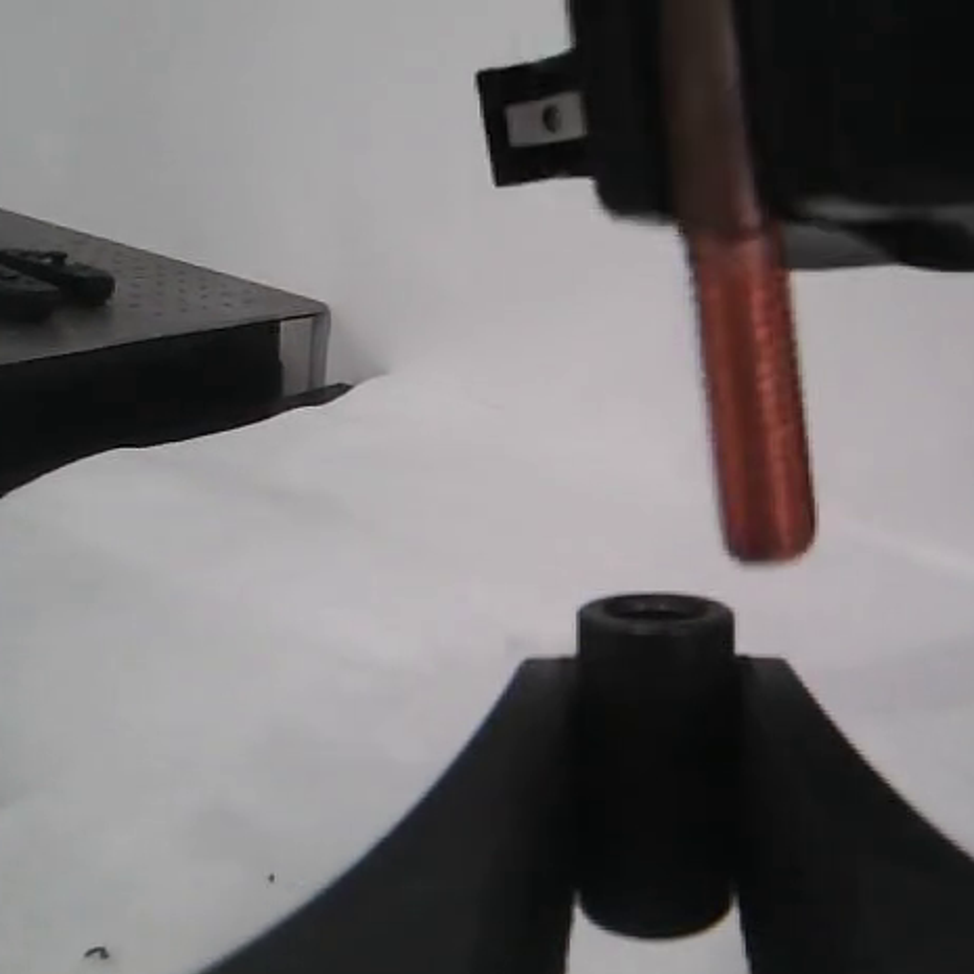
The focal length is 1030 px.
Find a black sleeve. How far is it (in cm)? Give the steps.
Pixel: (658, 765)
Edges: (655, 593), (655, 939)
Span in pixels = 939 - 593 = 346 px
Real span ≈ 3.5 cm
Distance = focal length · real span / span in pixels = 1030 · 3.5 / 346 = 10.4 cm
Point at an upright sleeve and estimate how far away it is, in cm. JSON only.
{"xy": [658, 679], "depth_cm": 10.3}
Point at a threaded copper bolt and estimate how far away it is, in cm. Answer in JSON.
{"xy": [748, 357], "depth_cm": 13.4}
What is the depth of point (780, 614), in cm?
62.5
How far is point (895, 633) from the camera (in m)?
0.631
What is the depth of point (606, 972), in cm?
35.1
